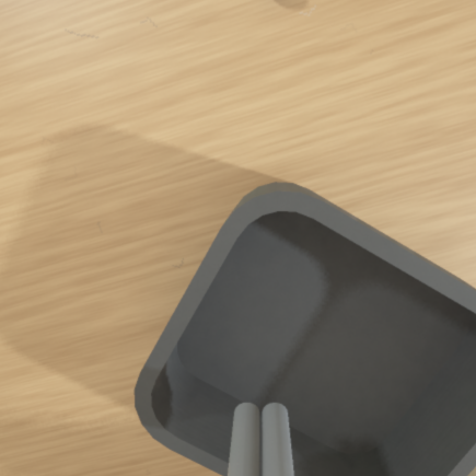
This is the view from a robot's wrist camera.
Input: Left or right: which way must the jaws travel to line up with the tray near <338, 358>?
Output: The tray near <338, 358> lies to the gripper's right.
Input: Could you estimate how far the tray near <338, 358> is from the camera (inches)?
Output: The estimated depth of the tray near <338, 358> from the camera is 7.1 in.
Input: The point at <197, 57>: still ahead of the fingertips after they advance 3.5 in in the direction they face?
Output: no
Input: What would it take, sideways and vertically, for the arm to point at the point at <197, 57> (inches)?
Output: For the TCP to aim directly at the point at <197, 57>, the required in-plane correction is 1.0 in left and 5.2 in up.
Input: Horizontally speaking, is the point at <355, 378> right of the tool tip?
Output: yes
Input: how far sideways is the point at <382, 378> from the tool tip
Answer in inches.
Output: The left/right gap between the gripper fingers and the point at <382, 378> measures 2.3 in right.
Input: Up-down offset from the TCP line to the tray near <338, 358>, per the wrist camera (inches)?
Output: The up/down offset of the tray near <338, 358> from the tool axis, in the gripper's frame, is 0.1 in up.
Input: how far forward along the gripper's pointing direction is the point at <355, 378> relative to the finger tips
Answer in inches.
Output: The along-axis distance from the fingertips to the point at <355, 378> works out to 1.8 in.
